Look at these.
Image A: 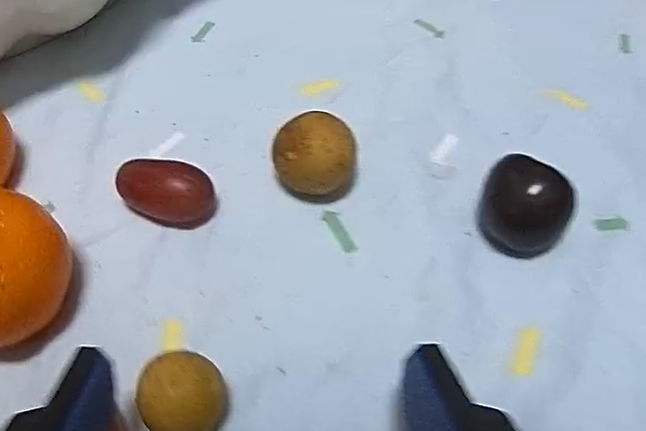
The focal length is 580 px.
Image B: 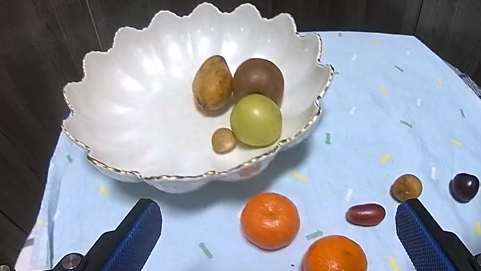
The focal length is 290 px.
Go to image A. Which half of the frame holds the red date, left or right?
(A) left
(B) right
(A) left
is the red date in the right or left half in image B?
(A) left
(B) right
(B) right
